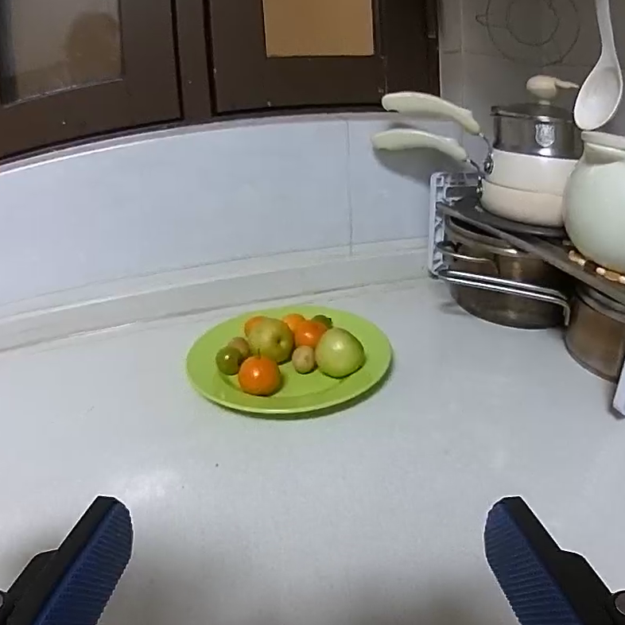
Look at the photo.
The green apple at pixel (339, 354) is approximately 49 millimeters in width.
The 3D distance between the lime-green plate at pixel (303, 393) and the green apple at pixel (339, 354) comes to 53 millimeters.
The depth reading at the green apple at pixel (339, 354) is 485 millimeters.
